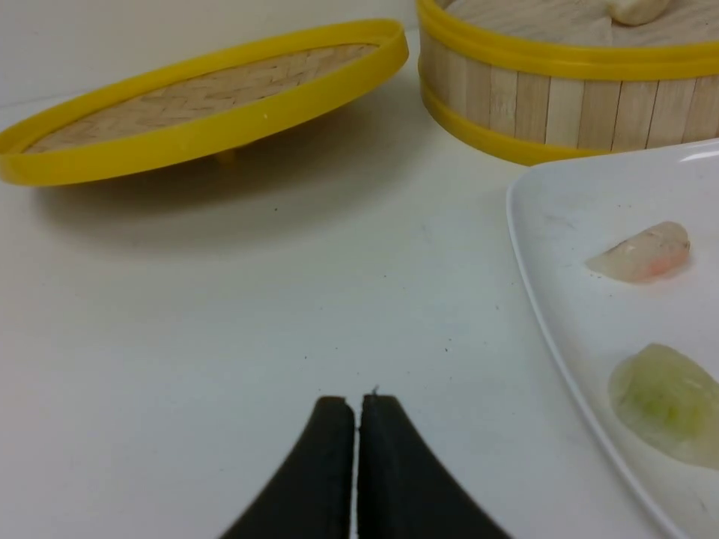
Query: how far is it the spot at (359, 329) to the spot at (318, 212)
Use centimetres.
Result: Roughly 9.9 centimetres in a straight line.
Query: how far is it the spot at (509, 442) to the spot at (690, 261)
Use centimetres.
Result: Roughly 13.6 centimetres in a straight line.
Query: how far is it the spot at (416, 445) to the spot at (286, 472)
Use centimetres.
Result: Roughly 2.0 centimetres in a straight line.
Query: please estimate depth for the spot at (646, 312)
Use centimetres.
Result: Estimated at 30.3 centimetres.
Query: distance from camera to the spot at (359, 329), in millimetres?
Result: The camera is 319 millimetres from the spot at (359, 329).
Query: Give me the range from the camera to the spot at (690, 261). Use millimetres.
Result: Close to 325 millimetres.
